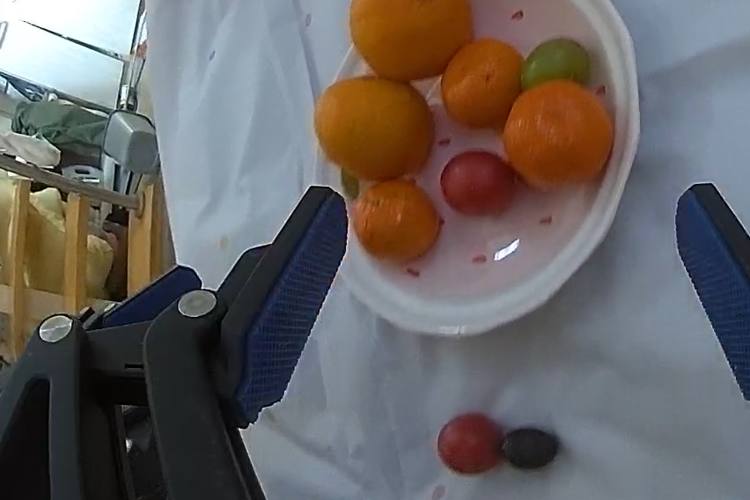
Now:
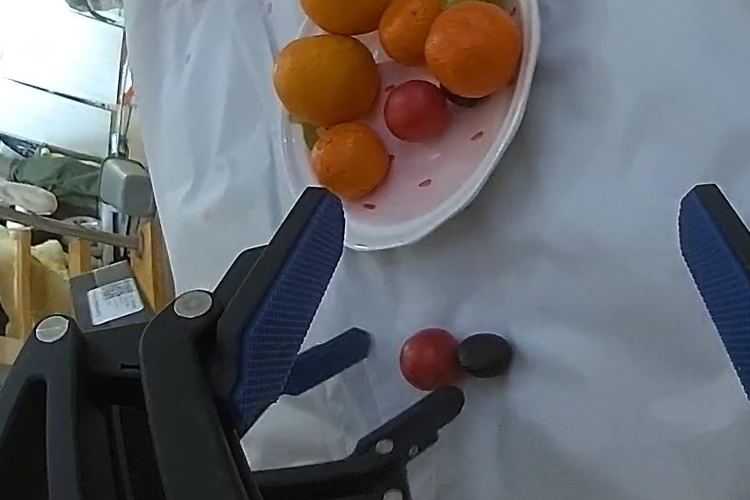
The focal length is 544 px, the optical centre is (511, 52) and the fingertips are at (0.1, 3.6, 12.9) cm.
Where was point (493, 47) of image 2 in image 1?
[583, 145]
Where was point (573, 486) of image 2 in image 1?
out of view
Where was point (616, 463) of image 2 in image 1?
out of view
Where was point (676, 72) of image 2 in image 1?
out of view
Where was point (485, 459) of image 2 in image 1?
out of view
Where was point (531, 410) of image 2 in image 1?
out of view
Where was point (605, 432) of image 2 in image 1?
out of view
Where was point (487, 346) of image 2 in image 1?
[533, 441]
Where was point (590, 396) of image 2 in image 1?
out of view
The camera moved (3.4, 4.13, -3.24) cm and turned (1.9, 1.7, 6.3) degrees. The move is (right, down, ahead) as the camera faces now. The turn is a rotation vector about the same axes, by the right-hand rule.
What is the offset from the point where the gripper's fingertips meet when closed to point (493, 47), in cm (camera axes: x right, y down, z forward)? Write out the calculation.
Match in image 1: (583, 145)
Lens distortion: small
Corrected for the turn = (583, 145) rotated by (-1.9, -1.7, -6.3) degrees = (578, 156)
Disparity in y = 156 - 47 = 109 px
Pixels from centre = 156 - 52 = 104 px
Depth = (focal length * move down - pixels from centre * move ahead) / disparity = (544 * 4.13 - 104 * (-3.24)) / 109 = (2246.72 - (-336.96)) / 109 = 2583.68 / 109 = 23.7 cm
Right of the camera = (x - centre x) * depth / focal length = (493 - 511) * 23.7 / 544 = -0.8 cm
Down from the camera = (y - centre y) * depth / focal length = (47 - 52) * 23.7 / 544 = -0.2 cm
Offset = (right, down, depth) - fingertips = (-0.8, -0.2, 23.7) - (0.1, 3.6, 12.9) = (-0.9, -3.8, 10.8) cm
Between the fingers? no
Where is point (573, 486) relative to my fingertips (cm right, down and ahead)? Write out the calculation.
Match in image 1: out of view, so can't triangulate
Estimated depth ~ 16.4 cm
Right of the camera ~ 2.5 cm
Down from the camera ~ 17.3 cm
Offset = (right, down, depth) - fingertips = (2.5, 17.3, 16.4) - (0.1, 3.6, 12.9) = (2.4, 13.7, 3.5) cm
Between the fingers? no
